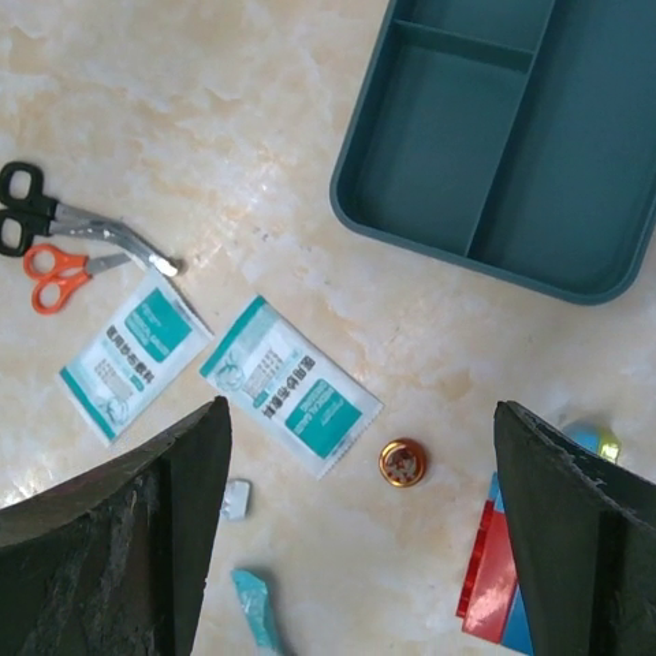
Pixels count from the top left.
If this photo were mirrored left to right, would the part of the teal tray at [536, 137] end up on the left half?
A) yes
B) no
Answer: A
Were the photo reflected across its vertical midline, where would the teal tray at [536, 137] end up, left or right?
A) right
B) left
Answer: B
